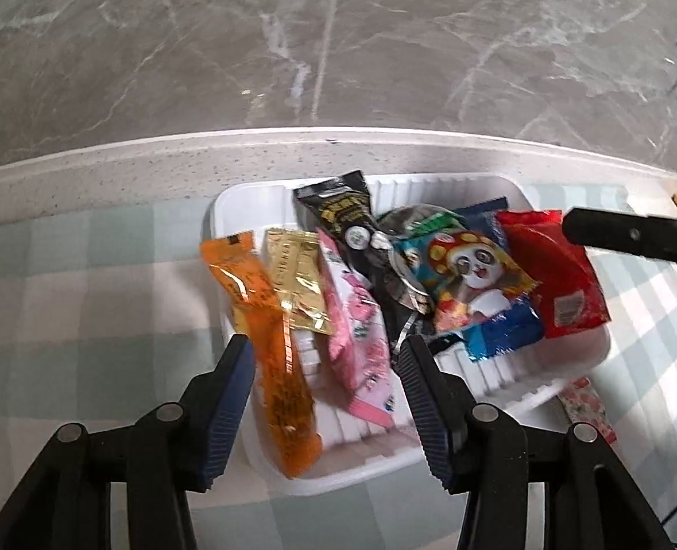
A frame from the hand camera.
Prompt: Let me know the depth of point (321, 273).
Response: 9.8 inches

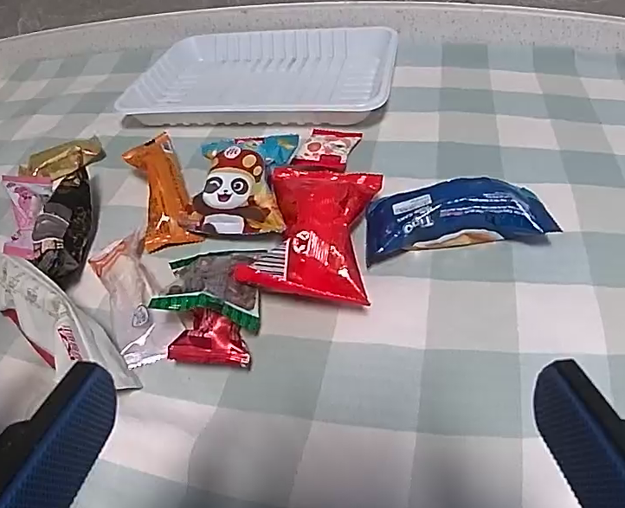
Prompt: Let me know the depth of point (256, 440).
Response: 10.0 inches

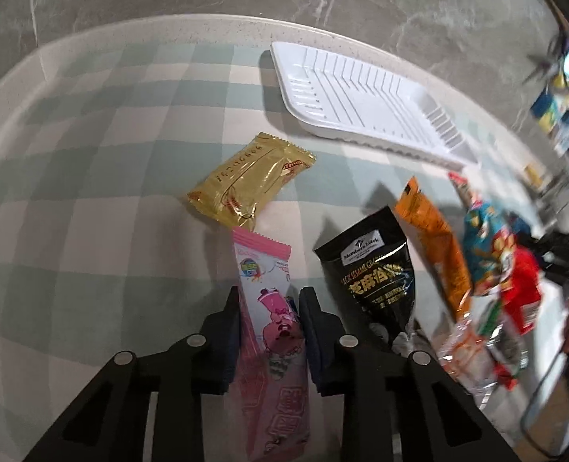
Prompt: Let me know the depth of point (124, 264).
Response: 4.8 inches

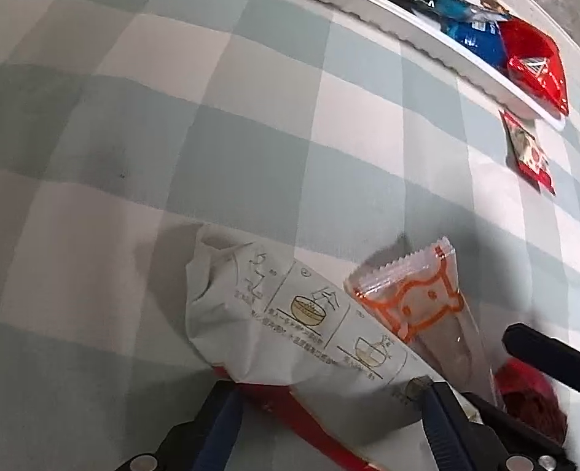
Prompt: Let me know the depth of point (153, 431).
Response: 4.9 inches

